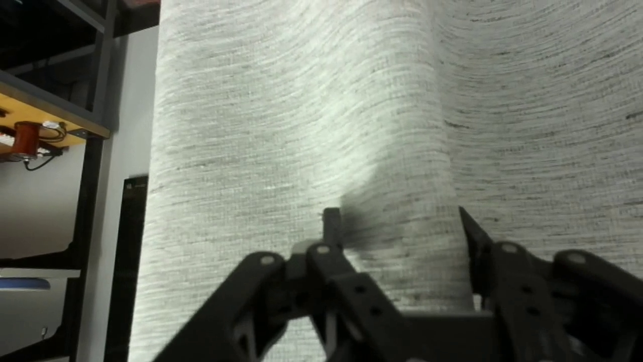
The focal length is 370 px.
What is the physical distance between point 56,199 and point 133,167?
0.453 meters

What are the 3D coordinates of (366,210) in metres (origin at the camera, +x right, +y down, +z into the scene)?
(0.017, 0.012, 0.148)

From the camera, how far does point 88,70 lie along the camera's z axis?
2.119 metres

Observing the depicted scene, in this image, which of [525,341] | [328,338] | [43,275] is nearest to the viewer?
[525,341]

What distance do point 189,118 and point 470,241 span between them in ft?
0.485

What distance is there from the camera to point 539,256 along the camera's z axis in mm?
171

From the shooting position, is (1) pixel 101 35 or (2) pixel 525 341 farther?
(1) pixel 101 35

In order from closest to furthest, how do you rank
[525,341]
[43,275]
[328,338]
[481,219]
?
1. [525,341]
2. [328,338]
3. [481,219]
4. [43,275]

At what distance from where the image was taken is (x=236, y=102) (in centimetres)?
19.6

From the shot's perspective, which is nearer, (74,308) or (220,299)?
(220,299)

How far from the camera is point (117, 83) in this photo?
211.3 cm

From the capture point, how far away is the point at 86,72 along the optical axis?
212.0 cm

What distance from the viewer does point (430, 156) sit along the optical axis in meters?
0.144

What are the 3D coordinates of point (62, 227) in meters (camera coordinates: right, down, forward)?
(-1.306, 0.227, 1.846)

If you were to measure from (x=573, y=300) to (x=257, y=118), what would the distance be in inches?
6.03

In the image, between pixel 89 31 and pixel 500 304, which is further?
pixel 89 31

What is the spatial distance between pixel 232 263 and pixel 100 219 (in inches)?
78.12

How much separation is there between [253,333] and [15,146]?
2.218 m

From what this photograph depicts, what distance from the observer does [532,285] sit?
0.098 m

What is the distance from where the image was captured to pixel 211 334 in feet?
0.286

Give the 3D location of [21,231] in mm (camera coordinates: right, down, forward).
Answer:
(-1576, 258, 1928)

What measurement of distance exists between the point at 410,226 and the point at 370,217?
16 millimetres

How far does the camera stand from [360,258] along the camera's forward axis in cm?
14.6
